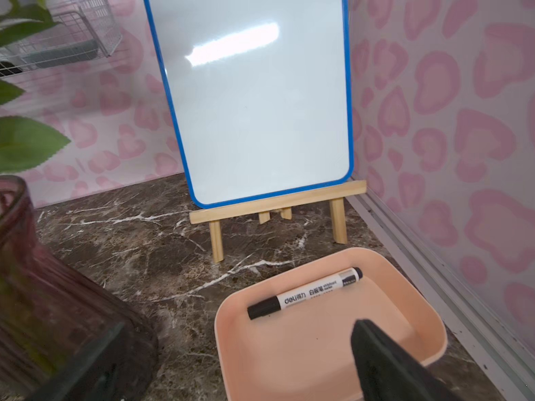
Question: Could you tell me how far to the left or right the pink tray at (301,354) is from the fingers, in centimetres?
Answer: right 6.6 centimetres

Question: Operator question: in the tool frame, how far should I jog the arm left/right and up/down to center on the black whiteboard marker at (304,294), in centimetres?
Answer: right 7.9 centimetres and down 12.0 centimetres

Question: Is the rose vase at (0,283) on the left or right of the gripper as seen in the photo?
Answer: left

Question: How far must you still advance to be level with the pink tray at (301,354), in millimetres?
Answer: approx. 86 millimetres

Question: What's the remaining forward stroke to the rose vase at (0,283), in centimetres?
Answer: approx. 3.2 centimetres

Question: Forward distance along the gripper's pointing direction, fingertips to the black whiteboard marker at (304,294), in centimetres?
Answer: approx. 13.6 centimetres

